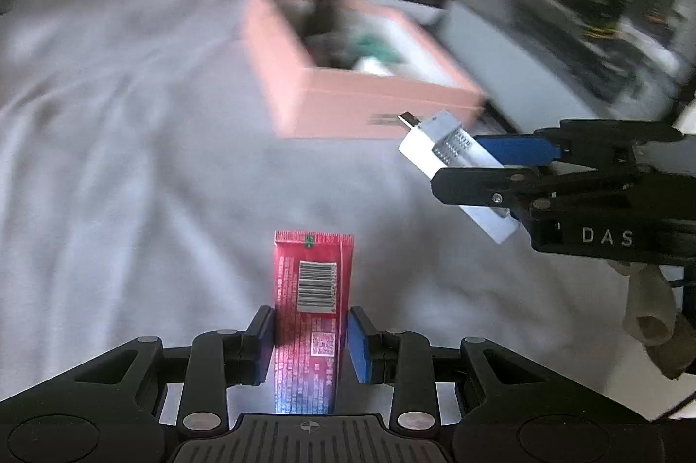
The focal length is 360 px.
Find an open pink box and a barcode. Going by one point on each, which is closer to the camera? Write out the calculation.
Open pink box: at (356, 102), depth ≈ 26.4 cm
Barcode: at (311, 296), depth ≈ 13.9 cm
Comparison: 13.9 < 26.4
Closer: barcode
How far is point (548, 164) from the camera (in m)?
0.170
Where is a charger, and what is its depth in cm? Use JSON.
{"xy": [448, 151], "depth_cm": 16.8}
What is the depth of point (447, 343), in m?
0.204
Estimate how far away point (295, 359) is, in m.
0.133
